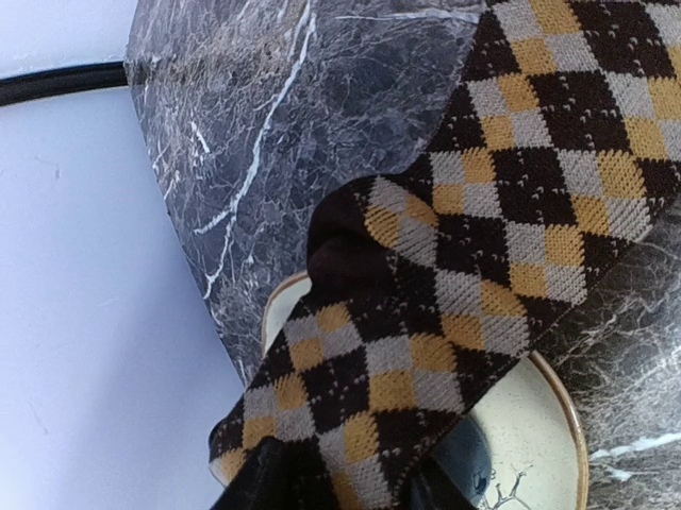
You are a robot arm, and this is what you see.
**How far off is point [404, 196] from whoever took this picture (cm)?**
It's roughly 11.7 centimetres from the lens.

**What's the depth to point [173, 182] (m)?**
Roughly 0.330 metres from the viewpoint.

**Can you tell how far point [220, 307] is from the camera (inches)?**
Estimated at 12.6 inches.

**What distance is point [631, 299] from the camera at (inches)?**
The camera is 3.5 inches from point [631, 299].

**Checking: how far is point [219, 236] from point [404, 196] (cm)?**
~20.0 centimetres

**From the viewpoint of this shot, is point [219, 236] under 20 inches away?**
yes

